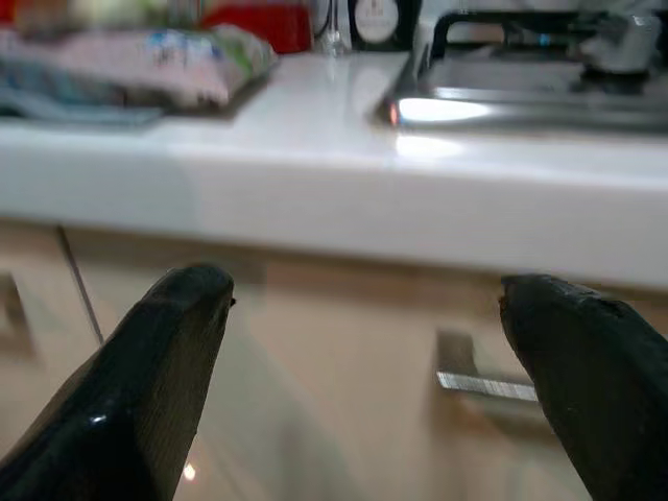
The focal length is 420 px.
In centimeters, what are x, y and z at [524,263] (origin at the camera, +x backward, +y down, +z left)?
(-15.0, 0.6, -6.8)

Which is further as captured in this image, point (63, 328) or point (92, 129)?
point (63, 328)

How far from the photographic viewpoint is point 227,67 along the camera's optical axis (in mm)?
222

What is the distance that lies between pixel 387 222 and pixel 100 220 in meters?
0.127

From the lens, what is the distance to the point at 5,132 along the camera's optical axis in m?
0.188

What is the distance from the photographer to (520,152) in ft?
0.512

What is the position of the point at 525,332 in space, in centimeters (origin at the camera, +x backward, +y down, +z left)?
(-9.2, 1.9, -4.2)

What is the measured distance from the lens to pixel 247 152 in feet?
0.530

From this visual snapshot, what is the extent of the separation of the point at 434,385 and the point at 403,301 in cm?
5.0

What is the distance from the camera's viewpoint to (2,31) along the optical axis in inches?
8.01

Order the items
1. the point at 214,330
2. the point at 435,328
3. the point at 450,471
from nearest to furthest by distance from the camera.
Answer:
the point at 214,330 < the point at 435,328 < the point at 450,471

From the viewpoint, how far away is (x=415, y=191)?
0.485ft

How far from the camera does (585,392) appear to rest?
0.242ft

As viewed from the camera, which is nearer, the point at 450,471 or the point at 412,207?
the point at 412,207

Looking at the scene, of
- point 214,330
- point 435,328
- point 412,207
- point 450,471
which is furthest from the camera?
point 450,471

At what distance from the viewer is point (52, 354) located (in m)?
0.259

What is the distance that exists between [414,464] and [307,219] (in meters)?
0.159

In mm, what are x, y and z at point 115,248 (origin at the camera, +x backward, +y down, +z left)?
(-203, 1, 106)

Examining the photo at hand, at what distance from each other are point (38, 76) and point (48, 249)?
0.277 feet

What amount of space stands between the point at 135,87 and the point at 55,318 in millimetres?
144

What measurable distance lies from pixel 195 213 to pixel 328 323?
0.077 meters

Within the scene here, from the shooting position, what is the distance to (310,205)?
0.158 metres

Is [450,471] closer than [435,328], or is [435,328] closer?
[435,328]
